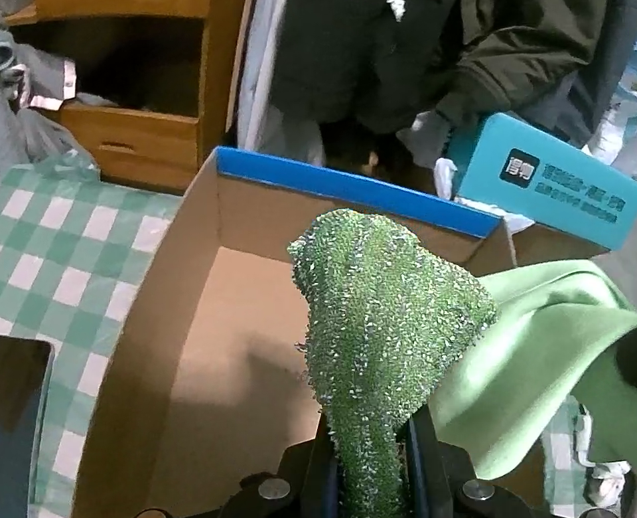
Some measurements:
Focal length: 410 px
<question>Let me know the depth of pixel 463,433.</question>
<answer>13.1 cm</answer>
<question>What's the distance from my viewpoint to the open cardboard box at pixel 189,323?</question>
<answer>30.8 cm</answer>
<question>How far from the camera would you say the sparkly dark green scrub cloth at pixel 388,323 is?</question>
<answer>9.9 cm</answer>
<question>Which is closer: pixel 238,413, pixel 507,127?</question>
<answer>Pixel 238,413</answer>
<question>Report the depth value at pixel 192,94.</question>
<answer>74.8 cm</answer>
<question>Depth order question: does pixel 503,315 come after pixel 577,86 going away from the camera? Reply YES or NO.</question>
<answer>NO</answer>
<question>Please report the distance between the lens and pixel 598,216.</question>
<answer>54.9 cm</answer>
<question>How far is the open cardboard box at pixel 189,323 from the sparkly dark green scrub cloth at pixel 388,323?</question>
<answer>24.4 cm</answer>
